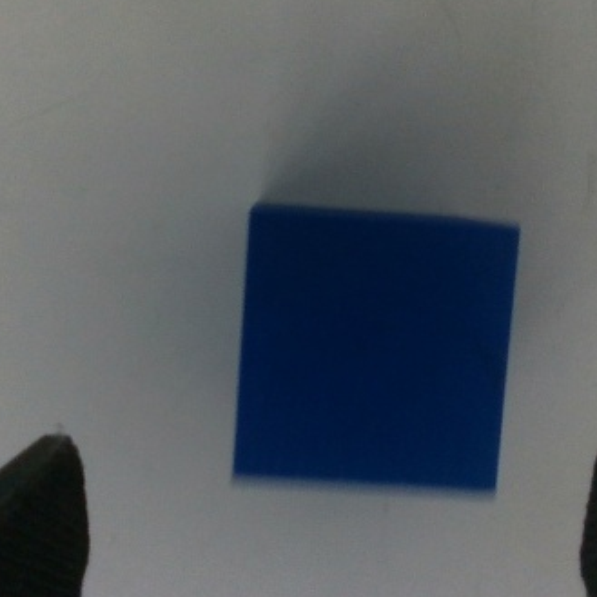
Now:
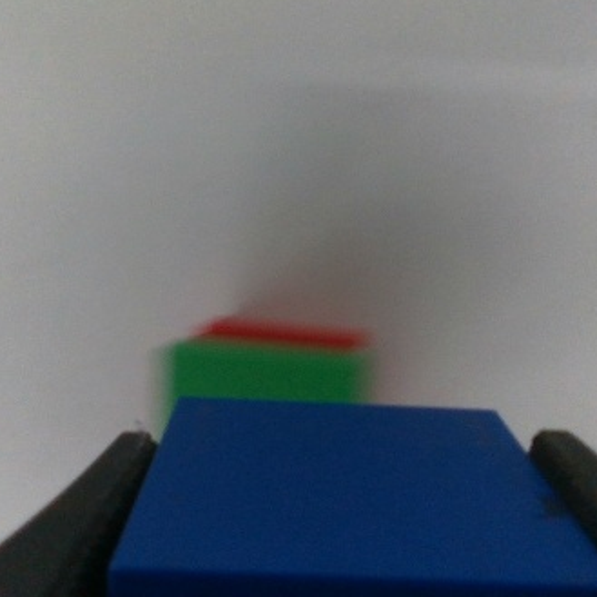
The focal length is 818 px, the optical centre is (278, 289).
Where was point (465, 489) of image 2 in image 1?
on the gripper
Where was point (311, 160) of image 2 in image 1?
out of view
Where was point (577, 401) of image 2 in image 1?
out of view
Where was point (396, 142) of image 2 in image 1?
out of view
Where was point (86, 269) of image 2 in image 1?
out of view
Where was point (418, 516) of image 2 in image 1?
on the gripper
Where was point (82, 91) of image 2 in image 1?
out of view
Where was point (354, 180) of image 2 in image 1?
out of view
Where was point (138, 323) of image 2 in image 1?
out of view
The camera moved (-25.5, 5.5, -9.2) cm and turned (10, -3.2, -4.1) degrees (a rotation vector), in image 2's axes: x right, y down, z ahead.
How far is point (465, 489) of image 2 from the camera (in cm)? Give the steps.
Match in image 1: it moves with the camera, so can't triangulate
Depth ≈ 10.2 cm
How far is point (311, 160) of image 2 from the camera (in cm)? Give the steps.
Match in image 1: out of view, so can't triangulate
Depth ≈ 29.8 cm
